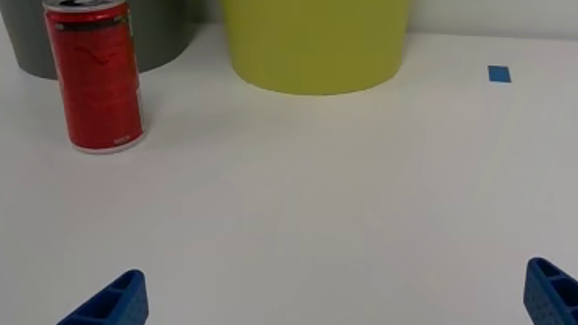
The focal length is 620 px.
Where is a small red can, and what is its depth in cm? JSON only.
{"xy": [92, 42], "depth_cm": 38.4}
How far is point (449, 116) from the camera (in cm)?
48.4
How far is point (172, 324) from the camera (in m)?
0.286
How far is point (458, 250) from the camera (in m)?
0.336
